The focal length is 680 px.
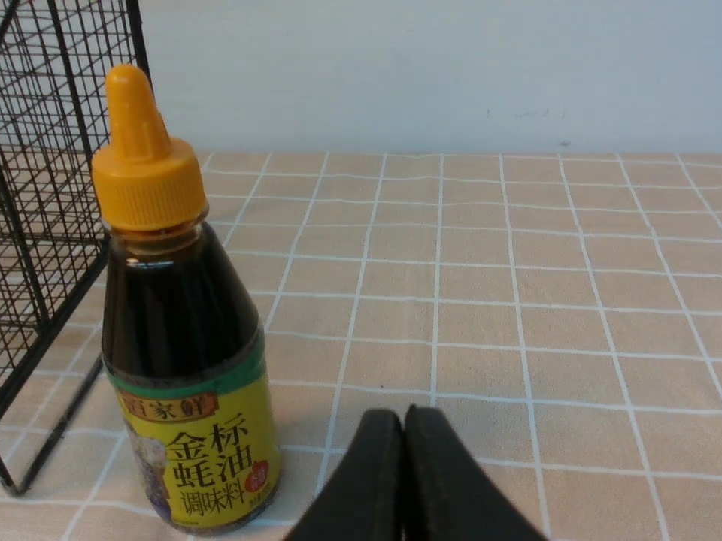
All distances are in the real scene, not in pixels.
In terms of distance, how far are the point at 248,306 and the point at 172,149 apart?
0.066 meters

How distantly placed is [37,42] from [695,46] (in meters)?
0.532

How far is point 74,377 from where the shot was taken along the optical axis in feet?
1.247

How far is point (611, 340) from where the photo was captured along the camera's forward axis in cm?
39.1

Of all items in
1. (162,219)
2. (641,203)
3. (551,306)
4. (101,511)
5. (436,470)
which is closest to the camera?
(436,470)

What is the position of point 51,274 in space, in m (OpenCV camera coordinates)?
(-0.198, 0.003, 0.444)

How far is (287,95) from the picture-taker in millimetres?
599

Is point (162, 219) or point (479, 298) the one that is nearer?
point (162, 219)

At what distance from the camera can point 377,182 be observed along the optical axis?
0.561 m

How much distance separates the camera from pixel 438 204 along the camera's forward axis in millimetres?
529

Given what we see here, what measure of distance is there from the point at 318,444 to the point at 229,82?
37.3 centimetres

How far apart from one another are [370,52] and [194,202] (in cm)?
39.4

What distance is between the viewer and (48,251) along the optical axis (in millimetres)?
477

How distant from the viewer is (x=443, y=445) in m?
0.098

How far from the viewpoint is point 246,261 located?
0.469 metres

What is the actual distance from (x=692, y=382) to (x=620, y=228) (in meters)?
0.160

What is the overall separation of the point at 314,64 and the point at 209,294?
0.395 metres

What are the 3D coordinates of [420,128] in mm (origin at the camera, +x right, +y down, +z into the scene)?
(53, -127, 610)

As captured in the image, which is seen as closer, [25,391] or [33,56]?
[25,391]

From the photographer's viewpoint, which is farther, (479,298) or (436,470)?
(479,298)

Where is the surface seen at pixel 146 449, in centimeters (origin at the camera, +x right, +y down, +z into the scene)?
(-8.0, 6.7, 25.5)

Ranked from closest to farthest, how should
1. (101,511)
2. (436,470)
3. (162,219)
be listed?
1. (436,470)
2. (162,219)
3. (101,511)

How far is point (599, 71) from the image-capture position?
1.861ft
